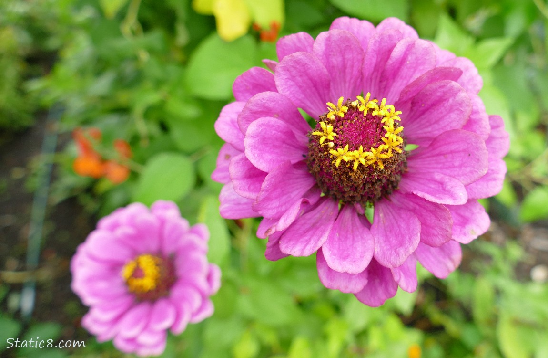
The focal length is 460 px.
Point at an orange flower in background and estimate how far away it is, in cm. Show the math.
Position in the image: (96, 160)
Edge pixels: (72, 137), (128, 175)
Apparent size = sqrt((128 - 72)**2 + (175 - 137)**2) = 68 px
True size ~ 4.4 cm
Depth = focal length * true size / apparent size = 460 * 4.4 / 68 = 29.8 cm
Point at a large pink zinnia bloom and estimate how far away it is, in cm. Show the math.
Position in the image: (361, 155)
Edge pixels: (223, 109), (492, 194)
Apparent size = sqrt((492 - 223)**2 + (194 - 109)**2) = 282 px
True size ~ 7.3 cm
Depth = focal length * true size / apparent size = 460 * 7.3 / 282 = 11.9 cm
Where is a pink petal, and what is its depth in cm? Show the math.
Position in the image: (452, 156)
Edge pixels: (407, 159), (486, 154)
Apparent size = sqrt((486 - 407)**2 + (159 - 154)**2) = 79 px
True size ~ 2.0 cm
Depth = focal length * true size / apparent size = 460 * 2.0 / 79 = 11.6 cm
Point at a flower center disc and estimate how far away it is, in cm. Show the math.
Position in the image: (358, 150)
Edge pixels: (349, 203), (368, 92)
Apparent size = sqrt((368 - 349)**2 + (203 - 92)**2) = 113 px
True size ~ 3.0 cm
Depth = focal length * true size / apparent size = 460 * 3.0 / 113 = 12.2 cm
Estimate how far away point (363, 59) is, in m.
0.120
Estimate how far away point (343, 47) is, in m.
0.117
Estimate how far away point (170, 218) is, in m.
0.189
